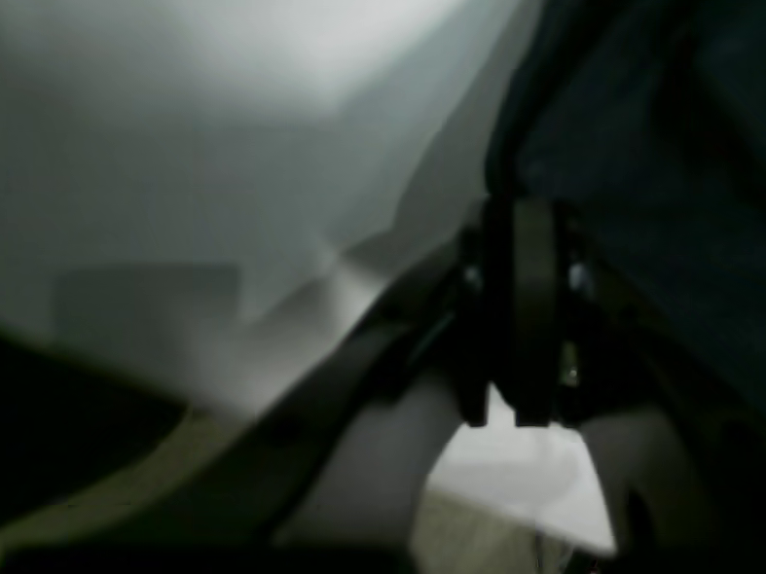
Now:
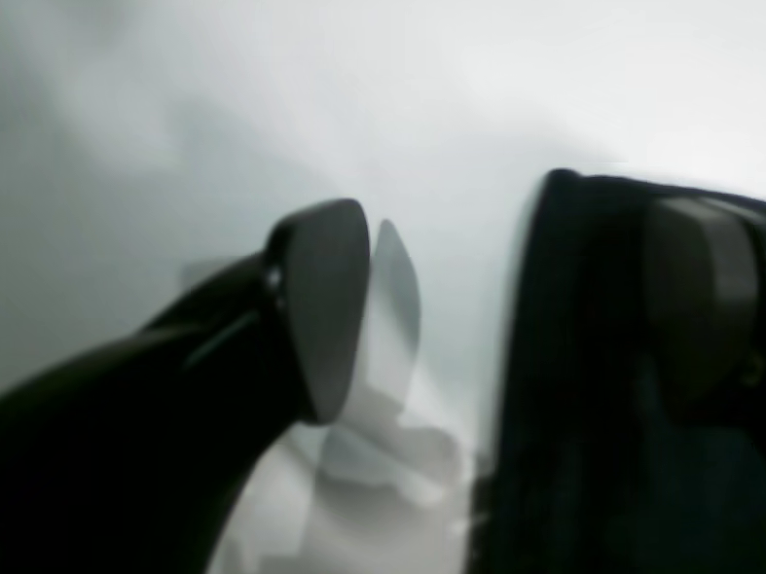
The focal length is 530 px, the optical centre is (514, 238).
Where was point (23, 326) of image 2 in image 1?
out of view
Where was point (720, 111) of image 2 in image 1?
out of view
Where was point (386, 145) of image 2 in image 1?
out of view
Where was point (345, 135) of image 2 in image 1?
out of view
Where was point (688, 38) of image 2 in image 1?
out of view
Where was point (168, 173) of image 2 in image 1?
out of view
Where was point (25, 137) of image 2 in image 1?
out of view
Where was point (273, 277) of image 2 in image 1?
on the gripper
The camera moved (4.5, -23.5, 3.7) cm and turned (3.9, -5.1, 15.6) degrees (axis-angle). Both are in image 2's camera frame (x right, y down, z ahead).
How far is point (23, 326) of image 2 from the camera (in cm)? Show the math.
In image 1: out of view, so can't triangulate
Depth: about 14.0 cm
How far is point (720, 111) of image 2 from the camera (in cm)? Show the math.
In image 1: out of view, so can't triangulate
Depth: about 13.1 cm
